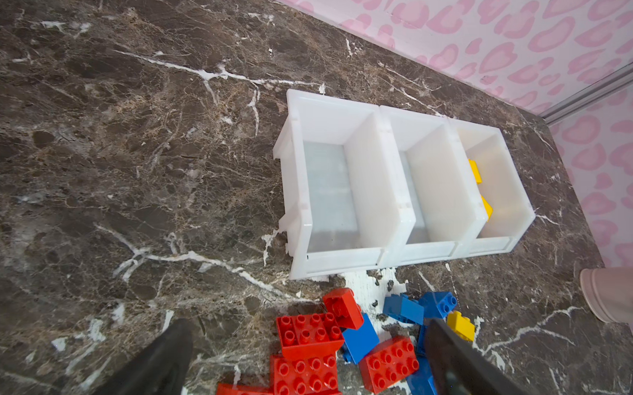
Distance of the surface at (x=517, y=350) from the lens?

37.2 centimetres.

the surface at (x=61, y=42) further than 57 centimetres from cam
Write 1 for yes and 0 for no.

0

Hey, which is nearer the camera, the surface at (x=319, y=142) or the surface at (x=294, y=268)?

The surface at (x=294, y=268).

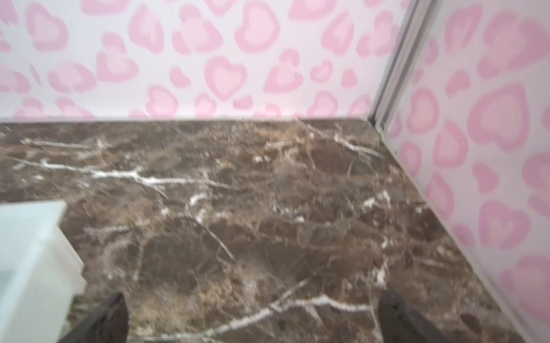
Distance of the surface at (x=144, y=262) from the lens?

25.1 centimetres.

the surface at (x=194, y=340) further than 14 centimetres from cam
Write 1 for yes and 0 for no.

1

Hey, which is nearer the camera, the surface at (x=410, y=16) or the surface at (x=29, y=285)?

The surface at (x=29, y=285).

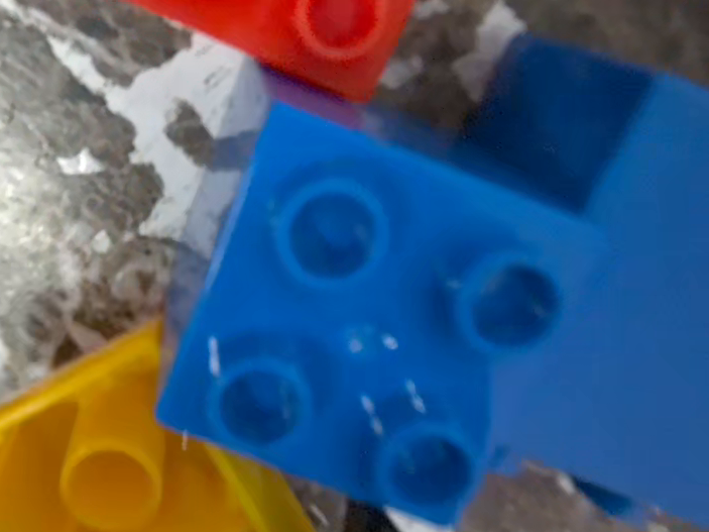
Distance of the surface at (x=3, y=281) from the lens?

9.6 centimetres.

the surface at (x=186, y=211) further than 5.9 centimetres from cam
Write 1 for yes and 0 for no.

1

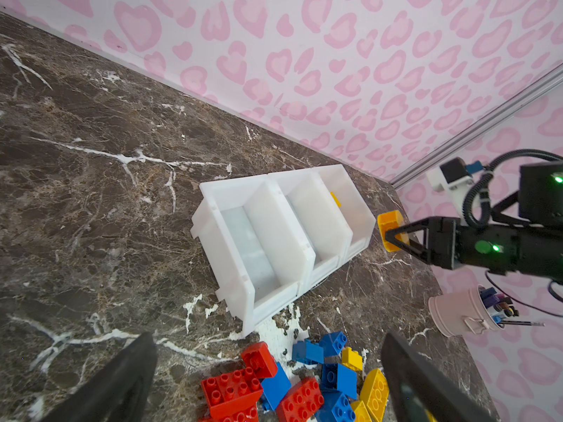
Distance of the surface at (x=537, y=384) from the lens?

58.8 centimetres.

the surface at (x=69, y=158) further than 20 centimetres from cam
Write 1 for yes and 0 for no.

1

